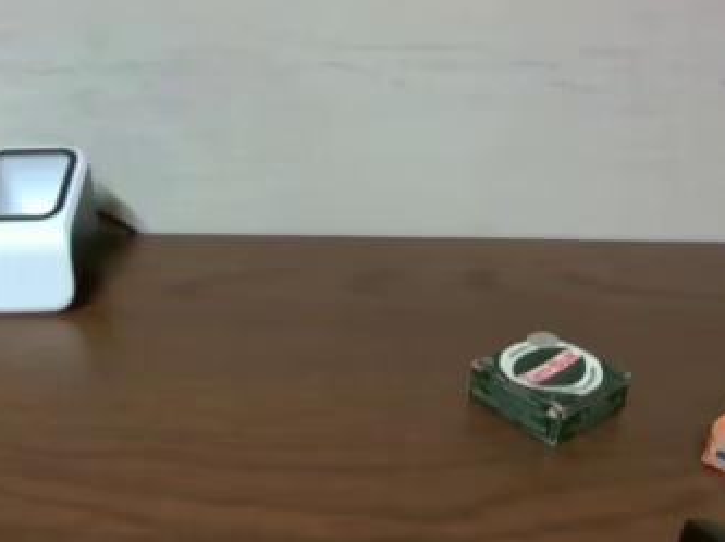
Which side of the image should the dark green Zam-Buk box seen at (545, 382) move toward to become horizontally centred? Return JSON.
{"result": "left"}
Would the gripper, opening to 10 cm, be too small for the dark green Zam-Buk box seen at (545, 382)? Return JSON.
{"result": false}
